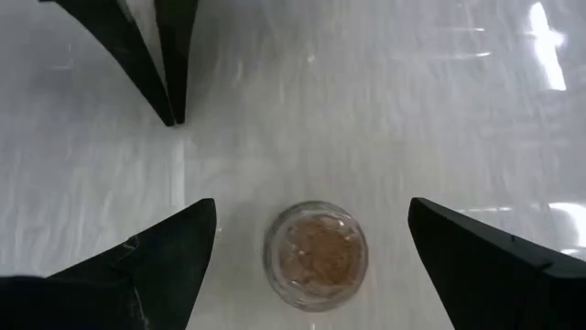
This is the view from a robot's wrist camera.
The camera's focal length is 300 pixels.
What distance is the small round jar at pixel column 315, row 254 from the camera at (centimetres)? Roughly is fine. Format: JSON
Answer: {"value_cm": 16}
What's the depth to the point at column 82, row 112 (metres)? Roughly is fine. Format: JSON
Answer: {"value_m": 0.17}
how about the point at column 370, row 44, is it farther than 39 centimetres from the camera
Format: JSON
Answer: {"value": false}
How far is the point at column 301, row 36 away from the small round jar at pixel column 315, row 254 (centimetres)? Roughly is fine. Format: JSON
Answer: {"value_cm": 13}
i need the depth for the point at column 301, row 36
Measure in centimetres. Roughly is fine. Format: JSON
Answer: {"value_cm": 19}
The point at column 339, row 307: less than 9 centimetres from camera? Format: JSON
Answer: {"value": false}
